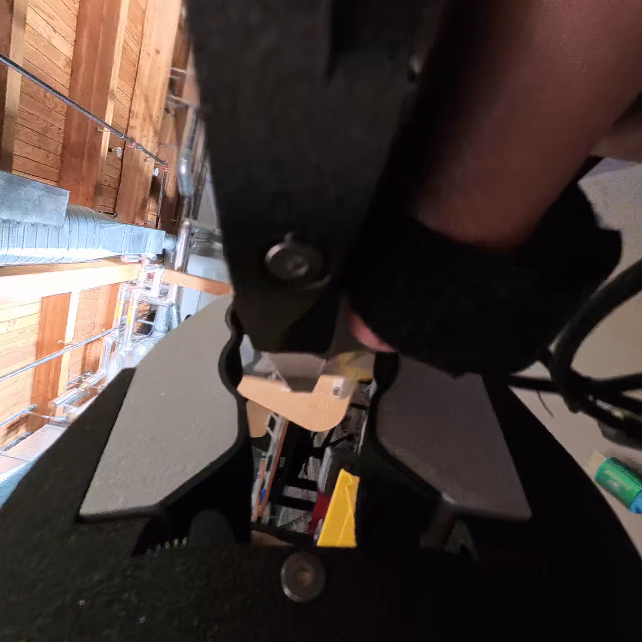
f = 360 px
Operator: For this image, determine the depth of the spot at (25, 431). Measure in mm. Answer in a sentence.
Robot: Its depth is about 4139 millimeters.
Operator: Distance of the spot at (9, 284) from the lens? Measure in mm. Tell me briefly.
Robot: Depth: 2617 millimeters.
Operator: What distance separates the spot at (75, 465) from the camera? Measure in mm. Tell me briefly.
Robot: Roughly 66 millimeters from the viewpoint.
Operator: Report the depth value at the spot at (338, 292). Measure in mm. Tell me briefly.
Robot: About 63 millimeters.
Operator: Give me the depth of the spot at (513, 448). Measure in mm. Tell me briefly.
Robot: 72 millimeters from the camera.
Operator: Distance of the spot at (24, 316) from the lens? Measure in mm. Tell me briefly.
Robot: 3692 millimeters or so.
